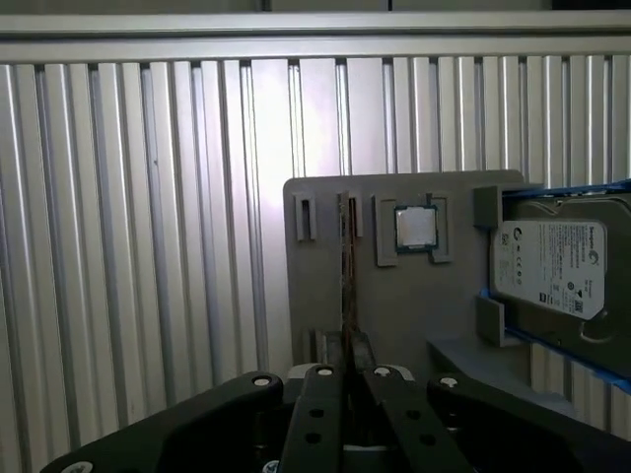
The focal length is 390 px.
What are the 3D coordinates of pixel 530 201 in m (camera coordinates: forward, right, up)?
(0.266, 0.148, 0.027)

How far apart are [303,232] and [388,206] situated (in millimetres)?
71

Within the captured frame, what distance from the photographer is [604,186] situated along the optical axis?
207mm

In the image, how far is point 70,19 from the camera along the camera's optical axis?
295mm

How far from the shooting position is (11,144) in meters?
0.301

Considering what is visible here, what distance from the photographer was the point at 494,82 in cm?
32.5

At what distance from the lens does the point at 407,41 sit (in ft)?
1.042

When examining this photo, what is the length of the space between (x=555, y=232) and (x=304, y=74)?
0.713 feet

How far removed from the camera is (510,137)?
12.97 inches

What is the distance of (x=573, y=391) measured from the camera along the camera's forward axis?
34.9 cm

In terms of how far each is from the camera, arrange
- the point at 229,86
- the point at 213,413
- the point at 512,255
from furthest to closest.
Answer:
the point at 229,86
the point at 512,255
the point at 213,413

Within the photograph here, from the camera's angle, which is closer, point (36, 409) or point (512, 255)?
point (512, 255)

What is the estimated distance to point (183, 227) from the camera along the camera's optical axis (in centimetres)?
31.5

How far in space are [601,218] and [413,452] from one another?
20.0 cm

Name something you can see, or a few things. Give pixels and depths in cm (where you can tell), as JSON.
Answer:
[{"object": "ram", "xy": [345, 266]}, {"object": "small square silver chip", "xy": [416, 228], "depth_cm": 30.9}, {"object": "silver hard drive", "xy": [553, 266], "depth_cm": 24.6}, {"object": "grey holder", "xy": [393, 306], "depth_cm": 32.2}]

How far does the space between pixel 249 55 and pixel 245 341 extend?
232 mm

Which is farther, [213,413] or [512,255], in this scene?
[512,255]

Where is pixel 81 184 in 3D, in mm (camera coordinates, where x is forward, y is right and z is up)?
(307, -187, 45)
